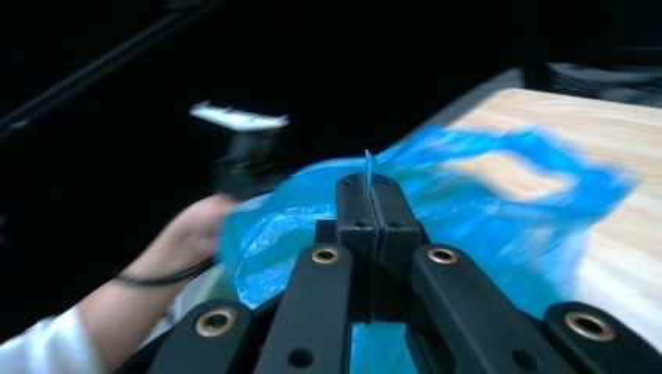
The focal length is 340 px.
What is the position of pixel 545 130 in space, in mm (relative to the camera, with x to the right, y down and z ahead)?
(324, -85, 507)

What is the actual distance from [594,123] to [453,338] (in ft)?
1.816

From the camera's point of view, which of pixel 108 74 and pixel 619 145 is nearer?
pixel 619 145

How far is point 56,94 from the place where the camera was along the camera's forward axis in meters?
0.857

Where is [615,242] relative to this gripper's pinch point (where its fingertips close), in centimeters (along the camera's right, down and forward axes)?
(27.6, 4.9, 22.3)

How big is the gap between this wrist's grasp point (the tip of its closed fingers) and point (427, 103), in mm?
1465

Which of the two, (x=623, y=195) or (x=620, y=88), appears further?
(x=620, y=88)

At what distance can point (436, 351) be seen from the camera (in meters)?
0.070

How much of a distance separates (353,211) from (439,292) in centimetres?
3.4

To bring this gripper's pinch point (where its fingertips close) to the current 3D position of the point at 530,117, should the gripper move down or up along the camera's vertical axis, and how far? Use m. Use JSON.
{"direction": "up", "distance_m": 0.118}

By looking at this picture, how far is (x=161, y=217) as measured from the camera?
1086 mm

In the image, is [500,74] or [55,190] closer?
[55,190]

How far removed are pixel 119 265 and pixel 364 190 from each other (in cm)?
121.7

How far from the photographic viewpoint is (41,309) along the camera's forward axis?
40.44 inches

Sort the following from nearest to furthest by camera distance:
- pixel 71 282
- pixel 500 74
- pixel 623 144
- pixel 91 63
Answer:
pixel 623 144
pixel 91 63
pixel 71 282
pixel 500 74

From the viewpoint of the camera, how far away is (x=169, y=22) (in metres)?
0.905

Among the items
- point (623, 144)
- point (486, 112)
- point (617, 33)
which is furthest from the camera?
point (617, 33)

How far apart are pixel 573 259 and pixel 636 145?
0.188 metres

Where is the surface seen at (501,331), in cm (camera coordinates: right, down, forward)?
(2.6, 2.2, 5.2)

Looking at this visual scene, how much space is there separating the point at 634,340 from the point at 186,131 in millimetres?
1109

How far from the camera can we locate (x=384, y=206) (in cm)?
9.2

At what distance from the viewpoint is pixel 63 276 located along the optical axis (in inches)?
40.19

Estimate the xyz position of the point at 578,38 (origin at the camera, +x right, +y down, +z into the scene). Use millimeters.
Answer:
(987, -593, 1340)

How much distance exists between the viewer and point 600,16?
4.090ft

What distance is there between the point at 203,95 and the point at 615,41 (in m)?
1.505

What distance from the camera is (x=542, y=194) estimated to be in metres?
0.422

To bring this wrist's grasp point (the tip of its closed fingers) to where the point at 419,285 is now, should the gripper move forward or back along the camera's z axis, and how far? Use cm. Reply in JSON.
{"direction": "back", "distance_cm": 4.1}
